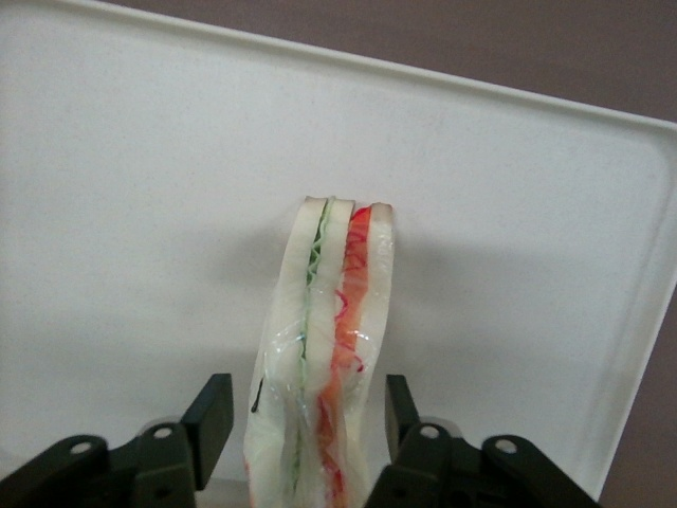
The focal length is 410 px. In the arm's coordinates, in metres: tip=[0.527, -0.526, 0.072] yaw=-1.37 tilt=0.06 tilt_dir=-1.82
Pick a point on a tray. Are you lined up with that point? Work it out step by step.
Tray: pixel (165, 142)
Where the gripper would land: (310, 390)
Offset right in the picture ≈ -0.071 m
Offset up in the picture ≈ 0.101 m
Picture right, in the arm's axes = (cos(yaw), sin(yaw)) = (cos(-1.37), sin(-1.37)) = (0.199, -0.980)
Picture up, in the arm's axes = (-sin(yaw), cos(yaw)) = (0.980, 0.199)
Move = offset right * picture right + offset up * picture up = -0.071 * (0.199, -0.980) + 0.101 * (0.980, 0.199) = (0.085, 0.090) m
New position = tip + move = (0.527, -0.526) + (0.085, 0.090) = (0.612, -0.436) m
Length of the move = sqrt(0.085^2 + 0.090^2) = 0.124 m
Lined up (within 0.02 m)? 0.124 >= 0.02, so no
